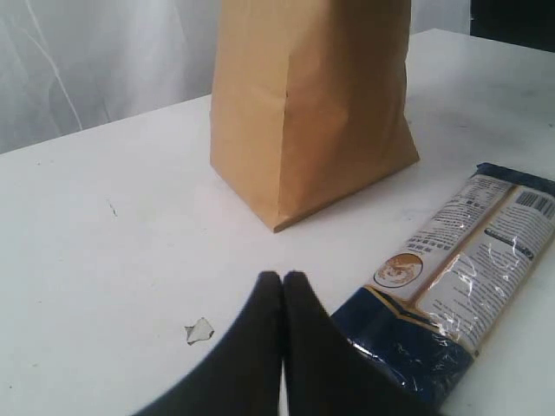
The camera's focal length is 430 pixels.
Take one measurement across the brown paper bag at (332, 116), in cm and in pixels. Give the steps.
Actual size ≈ 20.4 cm
Endpoints: (211, 116), (404, 116)
Size in pixels = 404 - 211 = 193 px
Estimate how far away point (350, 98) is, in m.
0.38
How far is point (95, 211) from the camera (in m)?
0.49
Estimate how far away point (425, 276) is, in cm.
31.5
